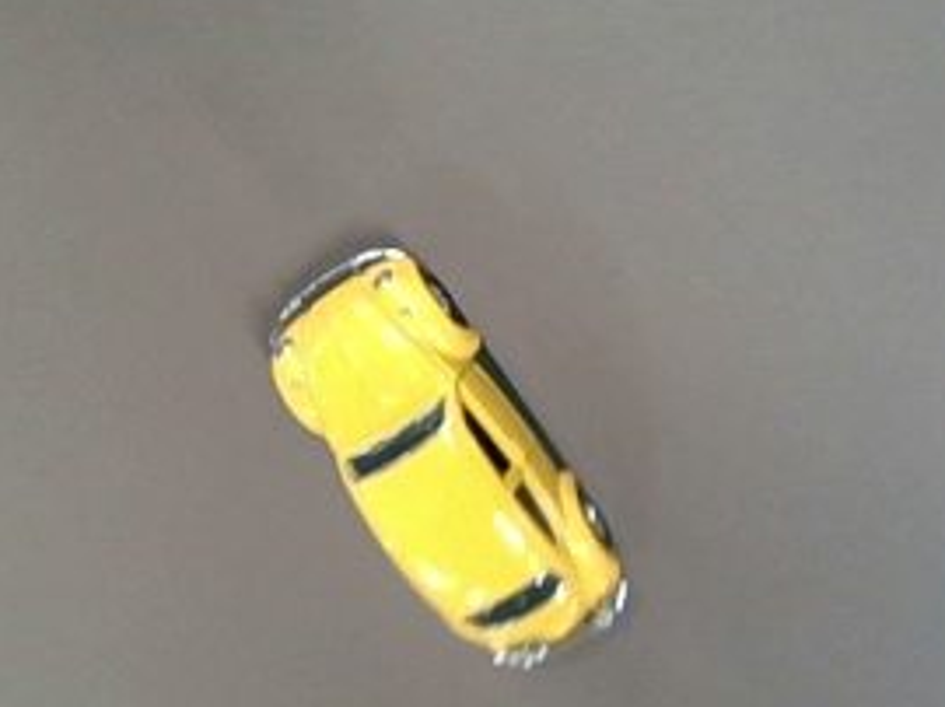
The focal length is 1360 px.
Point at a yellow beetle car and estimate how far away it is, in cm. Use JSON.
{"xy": [463, 488], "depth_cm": 31.7}
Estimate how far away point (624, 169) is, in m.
0.318
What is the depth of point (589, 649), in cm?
36.4
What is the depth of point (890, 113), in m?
0.302
